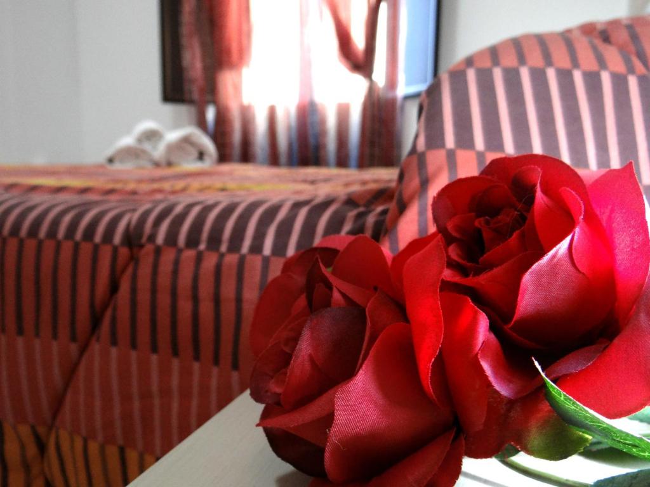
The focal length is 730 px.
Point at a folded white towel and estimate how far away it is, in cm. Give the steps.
Location: (186, 149)
Edges: (158, 149), (216, 148)
Size in the image = sqrt((216 - 158)^2 + (149 - 148)^2) = 58 px
True size ≈ 13.0 cm
Distance = focal length * true size / size in the image = 730 * 13.0 / 58 = 163.6 cm
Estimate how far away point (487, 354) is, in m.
0.422
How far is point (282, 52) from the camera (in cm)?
193.6
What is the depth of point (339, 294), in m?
0.447
